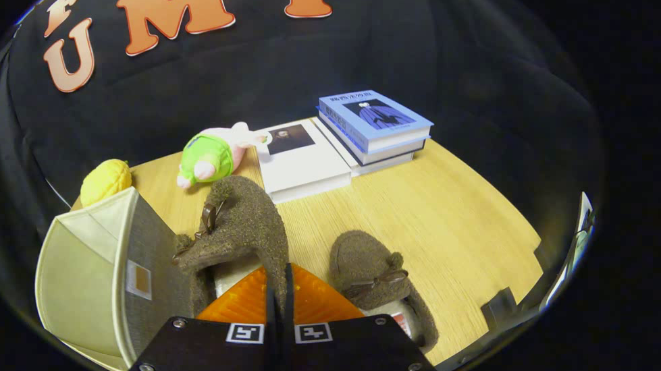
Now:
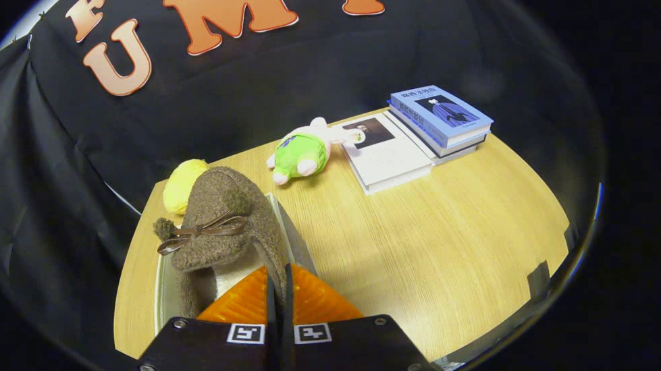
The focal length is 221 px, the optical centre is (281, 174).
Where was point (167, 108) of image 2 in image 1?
[103, 107]
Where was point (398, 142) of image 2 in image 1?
[316, 148]
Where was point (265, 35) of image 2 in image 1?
[199, 36]
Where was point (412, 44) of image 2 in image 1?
[359, 50]
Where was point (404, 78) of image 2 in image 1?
[346, 84]
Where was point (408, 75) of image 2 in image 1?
[350, 81]
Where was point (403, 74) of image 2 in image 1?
[345, 80]
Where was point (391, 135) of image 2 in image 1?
[311, 141]
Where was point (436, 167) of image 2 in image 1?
[359, 177]
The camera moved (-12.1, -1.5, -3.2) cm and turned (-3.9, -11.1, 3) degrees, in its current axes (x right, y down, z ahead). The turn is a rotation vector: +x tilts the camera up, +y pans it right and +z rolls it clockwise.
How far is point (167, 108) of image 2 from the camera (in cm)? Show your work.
In image 1: (103, 107)
Lens distortion: too large to triangulate
Depth by eye: about 68.1 cm
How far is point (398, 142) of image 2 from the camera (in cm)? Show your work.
In image 1: (316, 148)
Lens distortion: too large to triangulate
Depth by eye: about 48.5 cm
